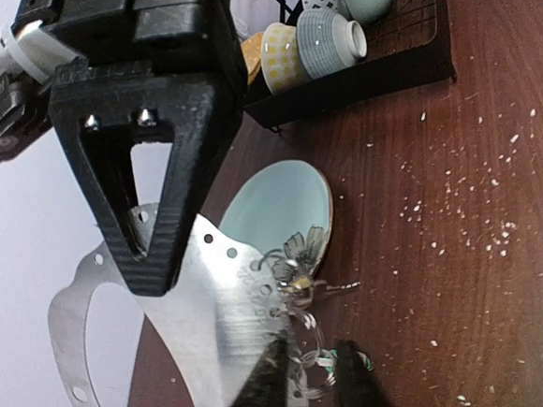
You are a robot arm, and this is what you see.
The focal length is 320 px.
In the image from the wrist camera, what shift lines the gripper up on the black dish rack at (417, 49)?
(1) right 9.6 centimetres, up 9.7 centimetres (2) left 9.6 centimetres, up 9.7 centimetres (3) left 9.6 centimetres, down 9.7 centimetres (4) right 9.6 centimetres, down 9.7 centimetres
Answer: 1
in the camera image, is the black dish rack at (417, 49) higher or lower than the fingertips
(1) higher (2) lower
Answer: 1
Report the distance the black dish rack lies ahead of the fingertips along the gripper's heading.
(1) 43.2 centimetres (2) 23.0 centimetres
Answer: 2
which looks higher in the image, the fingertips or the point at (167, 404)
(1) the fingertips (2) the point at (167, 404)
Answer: 1
